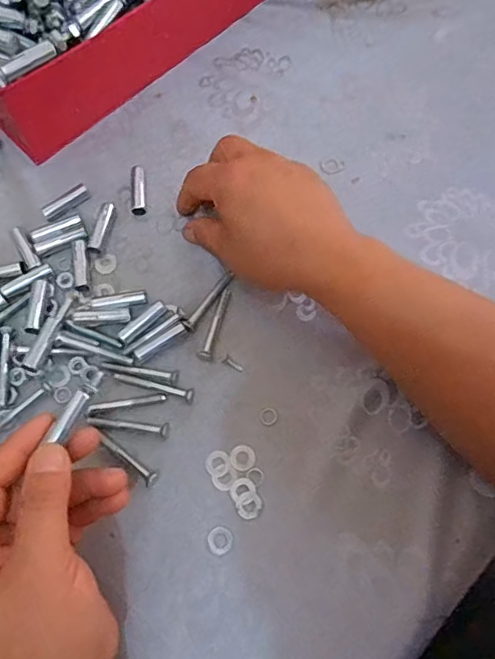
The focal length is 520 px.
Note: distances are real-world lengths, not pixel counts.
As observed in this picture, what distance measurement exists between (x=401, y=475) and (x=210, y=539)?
12.9cm

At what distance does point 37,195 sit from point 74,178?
32 millimetres

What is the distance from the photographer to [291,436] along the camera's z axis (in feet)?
1.148

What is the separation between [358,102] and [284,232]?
0.657 feet

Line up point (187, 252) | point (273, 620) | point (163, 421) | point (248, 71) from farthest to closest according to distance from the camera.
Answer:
point (248, 71) → point (187, 252) → point (163, 421) → point (273, 620)

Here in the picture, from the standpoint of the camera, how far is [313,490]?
0.338 meters

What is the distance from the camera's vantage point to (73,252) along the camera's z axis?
1.282 ft

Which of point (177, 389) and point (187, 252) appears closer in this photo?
point (177, 389)

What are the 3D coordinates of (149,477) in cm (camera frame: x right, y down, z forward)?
(-6.3, 9.4, 33.3)

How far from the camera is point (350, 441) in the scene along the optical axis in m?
0.349

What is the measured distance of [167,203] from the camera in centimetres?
41.2

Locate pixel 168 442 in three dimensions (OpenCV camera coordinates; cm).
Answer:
(-5.2, 7.5, 34.7)

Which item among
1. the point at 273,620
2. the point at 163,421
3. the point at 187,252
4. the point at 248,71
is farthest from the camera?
the point at 248,71

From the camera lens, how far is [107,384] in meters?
0.361

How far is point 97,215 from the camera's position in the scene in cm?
40.2

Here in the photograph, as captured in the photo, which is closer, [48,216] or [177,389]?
[177,389]

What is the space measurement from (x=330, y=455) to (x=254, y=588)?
0.310 ft

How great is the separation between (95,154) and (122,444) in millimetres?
236

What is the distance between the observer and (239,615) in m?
0.315

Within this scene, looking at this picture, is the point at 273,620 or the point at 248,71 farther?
the point at 248,71

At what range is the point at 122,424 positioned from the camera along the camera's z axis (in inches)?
13.73

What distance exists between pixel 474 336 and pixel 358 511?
131 mm

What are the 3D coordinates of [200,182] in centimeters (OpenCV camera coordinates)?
(-3.1, -9.8, 34.7)
